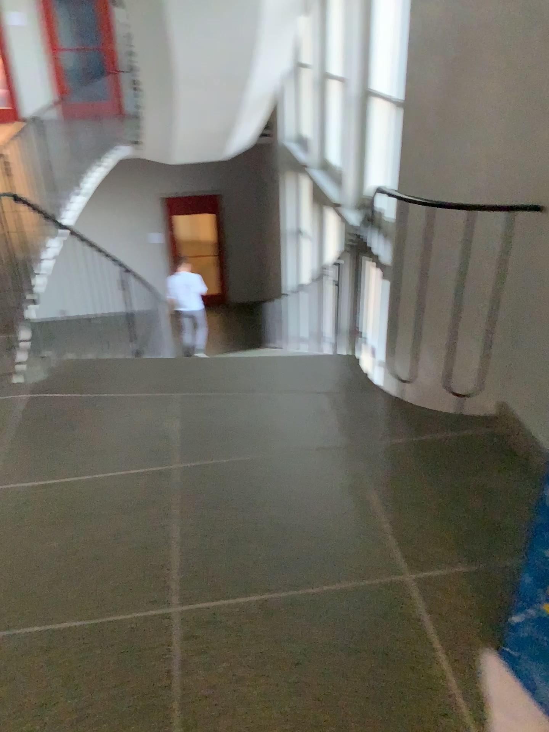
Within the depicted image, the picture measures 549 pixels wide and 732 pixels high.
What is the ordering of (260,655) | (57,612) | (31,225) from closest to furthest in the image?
(260,655)
(57,612)
(31,225)

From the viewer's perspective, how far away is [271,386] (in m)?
2.93

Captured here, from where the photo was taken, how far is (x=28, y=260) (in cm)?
431

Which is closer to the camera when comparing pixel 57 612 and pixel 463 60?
pixel 57 612

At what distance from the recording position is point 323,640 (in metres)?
1.72

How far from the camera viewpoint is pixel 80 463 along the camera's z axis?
245 centimetres

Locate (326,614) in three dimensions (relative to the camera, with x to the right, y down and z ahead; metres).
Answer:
(0.16, 0.76, 1.80)

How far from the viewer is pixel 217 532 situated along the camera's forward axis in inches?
82.9

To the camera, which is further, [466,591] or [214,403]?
[214,403]

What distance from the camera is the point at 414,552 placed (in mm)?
1994

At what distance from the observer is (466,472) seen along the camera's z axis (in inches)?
92.3

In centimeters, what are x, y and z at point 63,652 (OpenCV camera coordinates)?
(-59, 83, 172)

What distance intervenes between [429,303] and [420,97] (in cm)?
105

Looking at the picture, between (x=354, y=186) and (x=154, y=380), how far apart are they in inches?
109

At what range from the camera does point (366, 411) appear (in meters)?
2.73

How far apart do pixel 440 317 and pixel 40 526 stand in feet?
7.16

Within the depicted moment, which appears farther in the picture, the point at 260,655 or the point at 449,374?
the point at 449,374

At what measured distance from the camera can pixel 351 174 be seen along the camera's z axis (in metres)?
4.99

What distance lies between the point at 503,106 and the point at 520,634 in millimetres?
1992

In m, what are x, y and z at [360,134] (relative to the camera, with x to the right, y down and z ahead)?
(0.69, -1.76, 4.80)

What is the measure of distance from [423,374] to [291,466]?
1037 mm

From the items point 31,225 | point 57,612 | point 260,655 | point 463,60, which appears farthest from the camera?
point 31,225

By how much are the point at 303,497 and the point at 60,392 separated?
1368 mm
